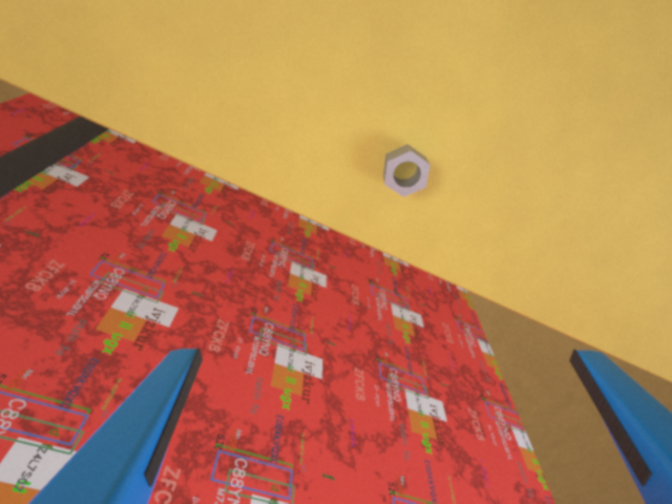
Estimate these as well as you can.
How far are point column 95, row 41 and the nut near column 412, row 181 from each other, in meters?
Close to 0.191 meters.
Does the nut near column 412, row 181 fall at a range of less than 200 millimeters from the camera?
nope
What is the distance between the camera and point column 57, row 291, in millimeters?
Its depth is about 454 millimeters.
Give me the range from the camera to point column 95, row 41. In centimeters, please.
The camera is 23.5 centimeters from point column 95, row 41.
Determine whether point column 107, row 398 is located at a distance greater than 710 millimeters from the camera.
nope
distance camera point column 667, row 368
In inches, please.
Depth: 14.3 inches.
